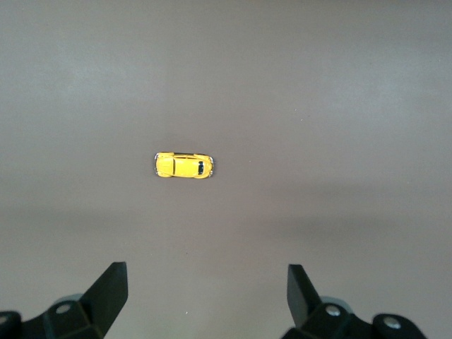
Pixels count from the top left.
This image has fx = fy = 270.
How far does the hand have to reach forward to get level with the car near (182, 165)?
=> 35 cm
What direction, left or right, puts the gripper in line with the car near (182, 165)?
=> Left
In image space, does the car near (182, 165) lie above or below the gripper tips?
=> Above
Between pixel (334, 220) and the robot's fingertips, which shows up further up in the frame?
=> Pixel (334, 220)
